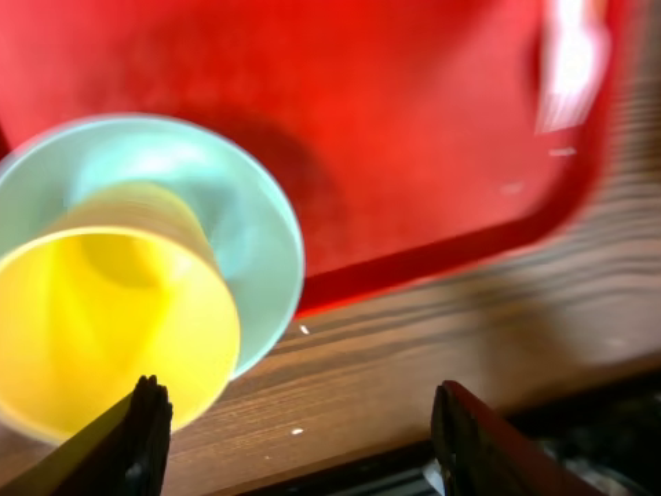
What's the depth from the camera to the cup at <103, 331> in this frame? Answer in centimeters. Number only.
17.2

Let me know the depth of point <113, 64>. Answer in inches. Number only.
6.8

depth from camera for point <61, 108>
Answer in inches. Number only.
6.8

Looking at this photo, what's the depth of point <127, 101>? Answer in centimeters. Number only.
18.0

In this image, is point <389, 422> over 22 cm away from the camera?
yes

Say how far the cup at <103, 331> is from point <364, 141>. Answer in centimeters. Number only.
14.3

